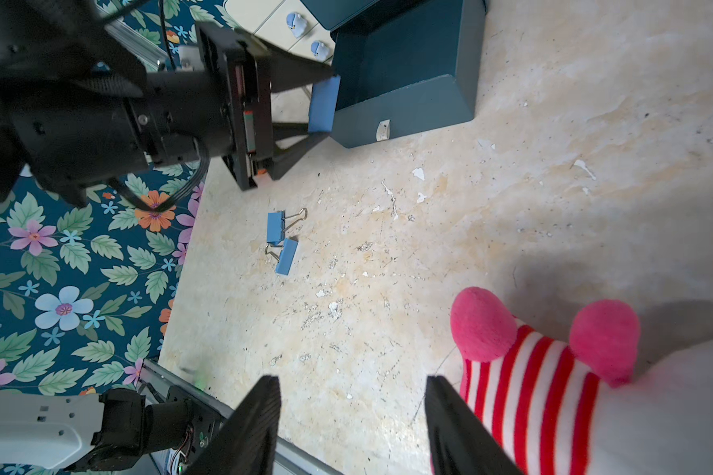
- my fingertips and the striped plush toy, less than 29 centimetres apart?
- yes
